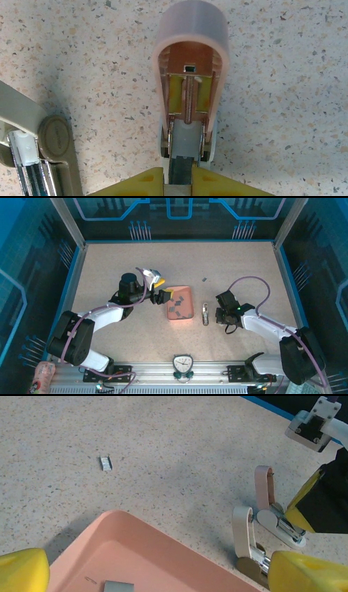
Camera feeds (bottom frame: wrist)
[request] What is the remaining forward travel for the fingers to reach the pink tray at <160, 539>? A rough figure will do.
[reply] 13 centimetres
